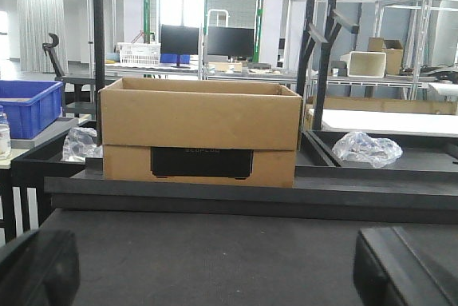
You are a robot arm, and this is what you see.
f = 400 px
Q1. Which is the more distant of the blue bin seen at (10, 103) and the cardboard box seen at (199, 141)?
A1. The blue bin.

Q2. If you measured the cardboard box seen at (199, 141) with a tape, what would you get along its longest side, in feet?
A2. Around 1.4 feet.

